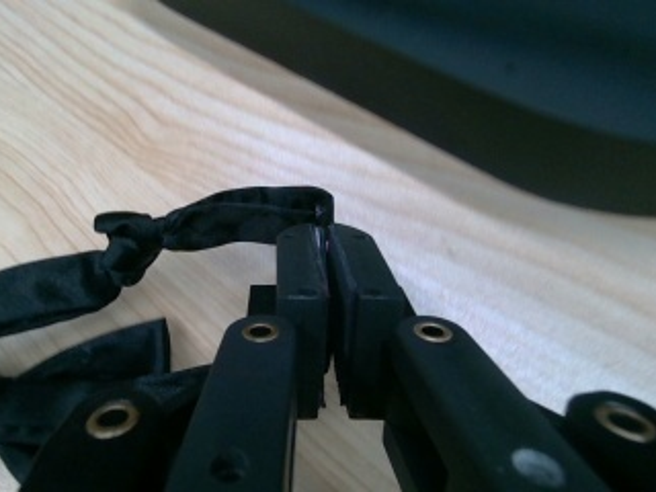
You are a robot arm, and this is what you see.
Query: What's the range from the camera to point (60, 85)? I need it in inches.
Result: 6.6 inches
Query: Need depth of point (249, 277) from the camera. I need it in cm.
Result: 12.0 centimeters
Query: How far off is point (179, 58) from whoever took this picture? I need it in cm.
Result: 17.2 centimeters
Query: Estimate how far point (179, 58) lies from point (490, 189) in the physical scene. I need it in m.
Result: 0.127 meters
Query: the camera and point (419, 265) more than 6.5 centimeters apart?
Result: yes
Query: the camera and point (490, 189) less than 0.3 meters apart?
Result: yes
